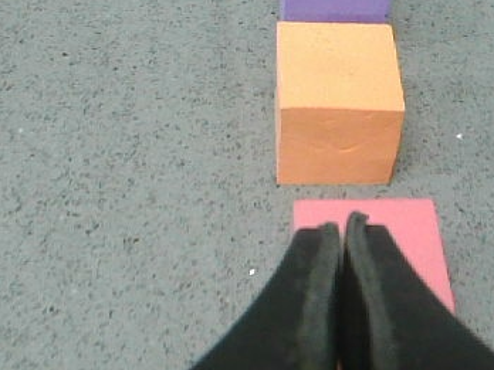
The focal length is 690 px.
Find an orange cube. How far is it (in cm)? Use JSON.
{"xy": [341, 107], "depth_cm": 31.8}
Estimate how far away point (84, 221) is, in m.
0.336
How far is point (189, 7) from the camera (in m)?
0.443
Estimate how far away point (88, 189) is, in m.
0.348
